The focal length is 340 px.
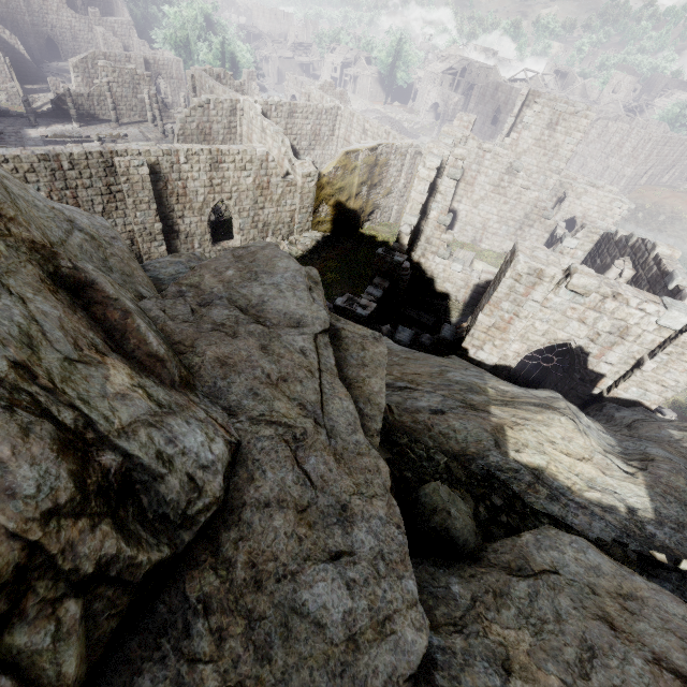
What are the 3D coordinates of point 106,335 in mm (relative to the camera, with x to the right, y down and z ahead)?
(-2180, -74, 3164)

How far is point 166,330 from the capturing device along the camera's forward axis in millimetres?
3844

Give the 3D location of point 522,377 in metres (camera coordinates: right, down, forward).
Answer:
(9.15, 1.73, 17.59)

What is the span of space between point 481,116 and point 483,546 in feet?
244

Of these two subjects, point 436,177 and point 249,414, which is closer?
point 249,414

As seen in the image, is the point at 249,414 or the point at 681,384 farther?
the point at 681,384

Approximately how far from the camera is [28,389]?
190 centimetres

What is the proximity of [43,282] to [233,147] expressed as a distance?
1942 centimetres

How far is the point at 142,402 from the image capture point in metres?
2.52

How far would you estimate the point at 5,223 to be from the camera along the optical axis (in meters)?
3.07

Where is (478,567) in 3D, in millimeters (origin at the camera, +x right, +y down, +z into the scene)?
(1346, 2236, 3432)

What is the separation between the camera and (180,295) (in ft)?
15.0

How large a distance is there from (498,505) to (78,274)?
18.1 feet

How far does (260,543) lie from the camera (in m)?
2.45

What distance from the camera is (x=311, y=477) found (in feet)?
9.49

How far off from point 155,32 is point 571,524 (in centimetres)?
8482

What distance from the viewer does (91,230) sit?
4980mm

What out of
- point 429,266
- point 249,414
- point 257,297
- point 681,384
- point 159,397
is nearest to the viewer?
point 159,397

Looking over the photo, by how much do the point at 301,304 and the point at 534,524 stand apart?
4.33 metres

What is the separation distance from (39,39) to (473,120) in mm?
68047

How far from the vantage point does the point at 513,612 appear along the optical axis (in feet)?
9.90

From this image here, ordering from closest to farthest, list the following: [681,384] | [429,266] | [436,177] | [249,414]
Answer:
[249,414] < [681,384] < [436,177] < [429,266]

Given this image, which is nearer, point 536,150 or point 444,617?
point 444,617
